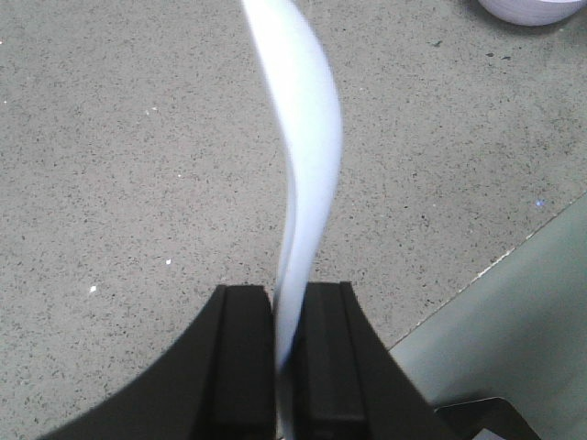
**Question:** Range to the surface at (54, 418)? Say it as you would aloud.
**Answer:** thirty-one centimetres

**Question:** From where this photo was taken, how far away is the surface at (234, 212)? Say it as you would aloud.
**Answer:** thirty-nine centimetres

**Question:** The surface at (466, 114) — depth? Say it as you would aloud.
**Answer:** forty-four centimetres

